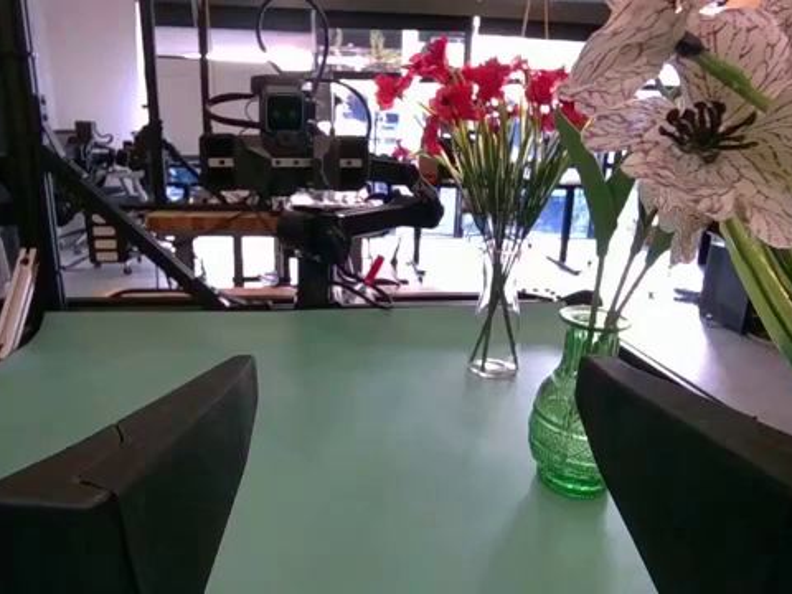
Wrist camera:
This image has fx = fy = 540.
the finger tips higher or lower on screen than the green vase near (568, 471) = Higher.
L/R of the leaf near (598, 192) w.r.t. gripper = Right.
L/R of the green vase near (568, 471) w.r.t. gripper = Right.
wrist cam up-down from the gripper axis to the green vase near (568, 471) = 197 mm down.
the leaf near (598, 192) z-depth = 326 mm.
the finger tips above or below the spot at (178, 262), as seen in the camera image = Below.
